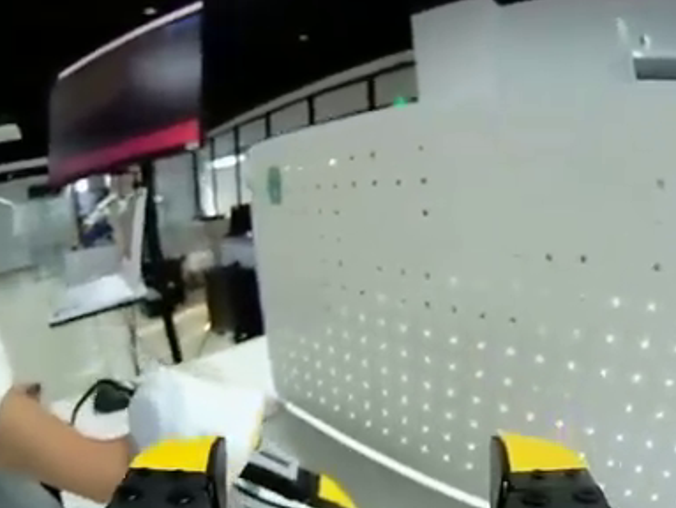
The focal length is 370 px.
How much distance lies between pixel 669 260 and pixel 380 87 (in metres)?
4.253

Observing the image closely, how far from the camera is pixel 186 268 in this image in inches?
178.13

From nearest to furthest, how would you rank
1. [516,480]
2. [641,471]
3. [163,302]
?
[516,480] < [641,471] < [163,302]

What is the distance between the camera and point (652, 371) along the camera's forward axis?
0.565 ft

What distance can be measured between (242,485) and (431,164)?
0.923 ft

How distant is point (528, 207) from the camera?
0.229m

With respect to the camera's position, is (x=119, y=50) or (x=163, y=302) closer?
(x=119, y=50)

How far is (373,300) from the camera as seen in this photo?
351 mm

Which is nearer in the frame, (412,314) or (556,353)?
(556,353)

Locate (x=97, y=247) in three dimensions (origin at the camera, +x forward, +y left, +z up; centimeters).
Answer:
(355.9, 268.4, 8.8)

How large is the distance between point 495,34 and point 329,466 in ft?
9.688

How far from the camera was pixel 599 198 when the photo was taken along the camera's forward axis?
0.191m

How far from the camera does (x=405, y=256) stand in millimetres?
315

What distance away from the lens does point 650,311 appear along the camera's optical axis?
173 millimetres

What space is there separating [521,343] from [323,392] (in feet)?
0.877

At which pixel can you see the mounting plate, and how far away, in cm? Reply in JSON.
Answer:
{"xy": [579, 321], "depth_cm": 21.1}

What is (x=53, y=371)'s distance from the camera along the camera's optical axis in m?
2.084

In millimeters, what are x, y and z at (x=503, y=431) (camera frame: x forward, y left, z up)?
(264, -137, -148)
